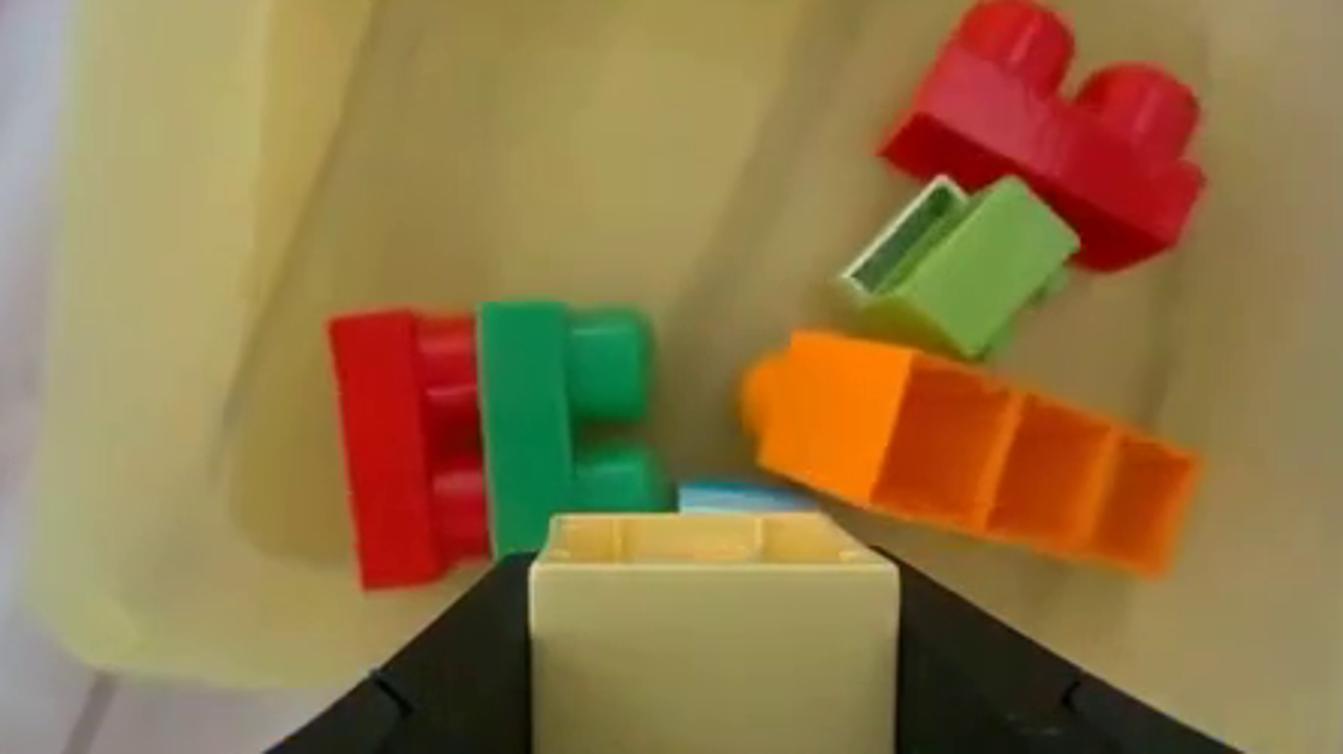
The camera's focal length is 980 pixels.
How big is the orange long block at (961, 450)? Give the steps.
Actual span ≈ 10.6 cm
Endpoints: (744, 383), (1182, 518)
Apparent span = √((1182 − 744)² + (518 − 383)²) = 458 px
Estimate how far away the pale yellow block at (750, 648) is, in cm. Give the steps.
Actual span ≈ 3.2 cm
Endpoints: (532, 648), (894, 648)
Apparent span = 894 − 532 = 362 px
Depth = focal length × actual span ÷ apparent span = 980 × 3.2 ÷ 362 = 8.7 cm
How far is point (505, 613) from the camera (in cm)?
8.7
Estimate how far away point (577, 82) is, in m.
0.249
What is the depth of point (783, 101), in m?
0.247
